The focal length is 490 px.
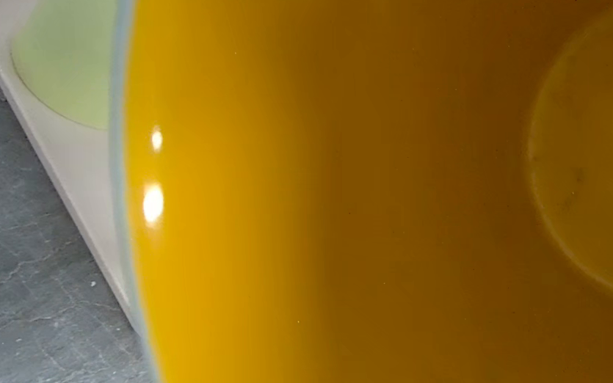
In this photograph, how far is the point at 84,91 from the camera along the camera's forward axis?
0.353 m

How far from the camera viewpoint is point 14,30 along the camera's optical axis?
14.66 inches

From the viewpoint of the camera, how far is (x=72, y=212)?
0.332 meters

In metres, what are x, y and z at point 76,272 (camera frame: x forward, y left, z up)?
(0.328, 0.120, -0.043)

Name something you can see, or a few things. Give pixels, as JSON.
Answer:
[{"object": "mug", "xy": [595, 202]}]

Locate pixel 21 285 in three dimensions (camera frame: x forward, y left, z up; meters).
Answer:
(0.309, 0.137, -0.045)

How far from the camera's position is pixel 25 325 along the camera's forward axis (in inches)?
11.86

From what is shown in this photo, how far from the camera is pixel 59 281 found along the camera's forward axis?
32.1 centimetres

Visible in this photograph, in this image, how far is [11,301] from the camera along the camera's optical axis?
0.993 ft

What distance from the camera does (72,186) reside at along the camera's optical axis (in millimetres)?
346

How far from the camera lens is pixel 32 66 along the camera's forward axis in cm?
35.3
